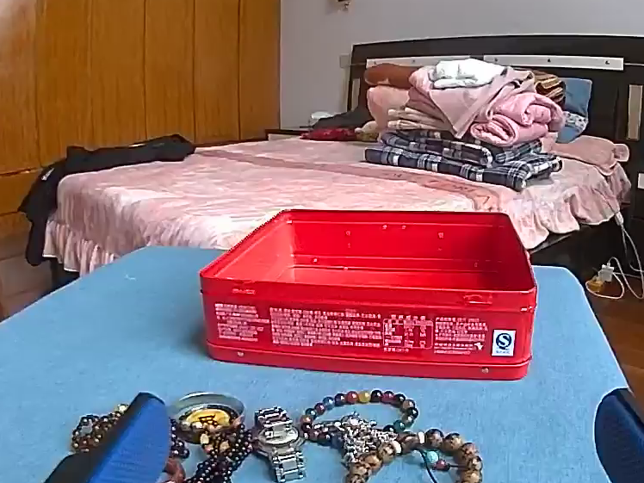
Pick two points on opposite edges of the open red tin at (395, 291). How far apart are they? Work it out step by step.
Real size ≈ 23.5 cm
Edges: (199, 282), (536, 299)
Size in the image = √((536 − 199)² + (299 − 282)²) = 337 px
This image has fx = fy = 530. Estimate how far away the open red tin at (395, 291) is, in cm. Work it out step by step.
Depth = focal length × real size / size in the image = 530 × 23.5 / 337 = 37.0 cm
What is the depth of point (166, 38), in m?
3.172
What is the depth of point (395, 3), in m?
3.052
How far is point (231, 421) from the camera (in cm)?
29.9
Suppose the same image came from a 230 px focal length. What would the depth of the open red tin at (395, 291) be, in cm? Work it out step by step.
Depth = focal length × real size / size in the image = 230 × 23.5 / 337 = 16.0 cm
